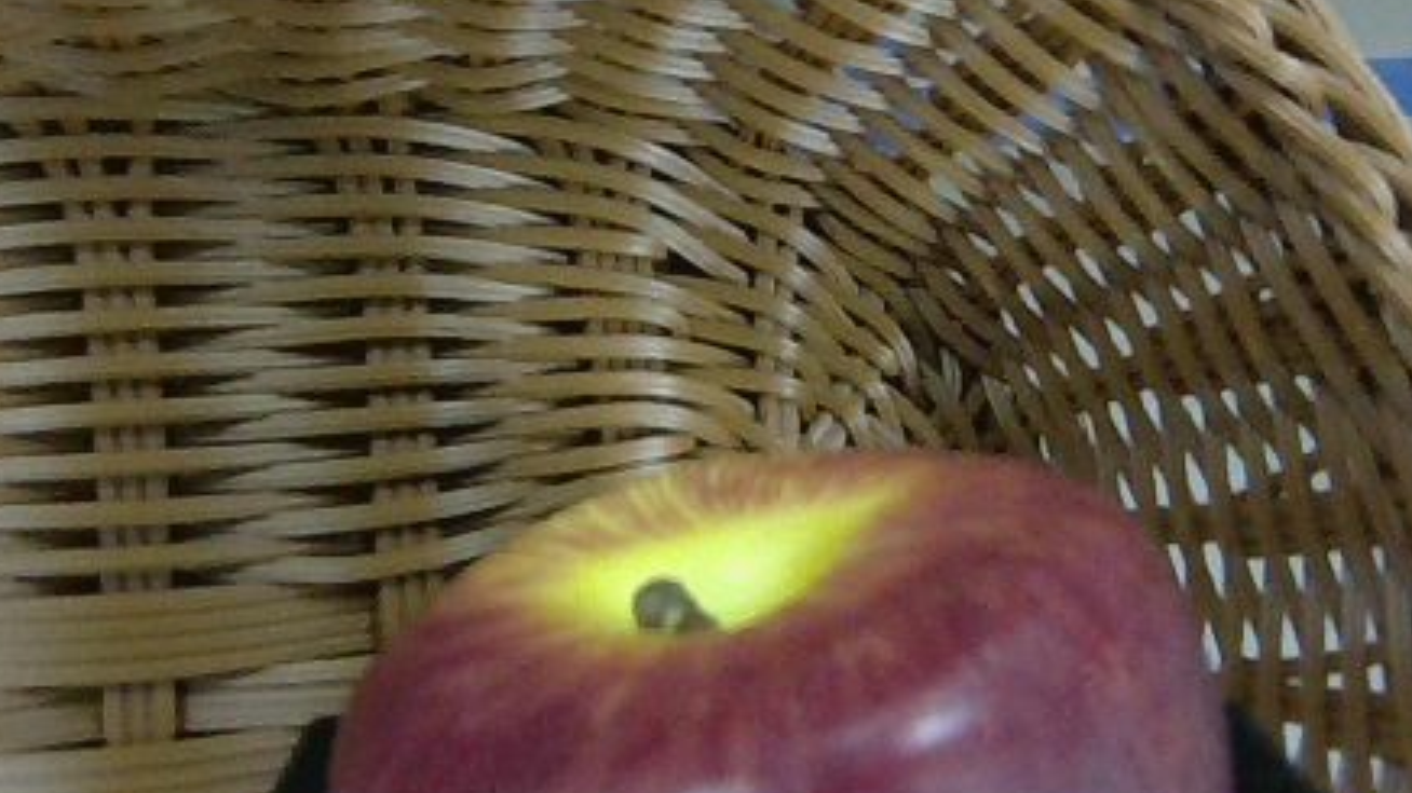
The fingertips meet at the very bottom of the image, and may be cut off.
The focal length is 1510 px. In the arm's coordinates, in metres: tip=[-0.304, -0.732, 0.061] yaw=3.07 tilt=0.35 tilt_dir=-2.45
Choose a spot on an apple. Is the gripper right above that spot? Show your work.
Apple: pixel (798, 723)
Spot straight below the gripper: (768, 761)
Error right in the image ~ -0.011 m
Error up in the image ~ 0.013 m
Image right, in the arm's axes = (cos(yaw), sin(yaw)) = (cos(3.07), sin(3.07)) = (-0.997, 0.072)
Image up, in the arm's axes = (-sin(yaw), cos(yaw)) = (-0.072, -0.997)
Move = error right * image right + error up * image up = -0.011 * (-0.997, 0.072) + 0.013 * (-0.072, -0.997) = (0.010, -0.014) m
New position = tip + move = (-0.304, -0.732) + (0.010, -0.014) = (-0.294, -0.746) m
Distance to move = sqrt(0.010**2 + (-0.014)**2) = 0.017 m
Lined up (within 0.02 m)? 0.017 < 0.02, so yes
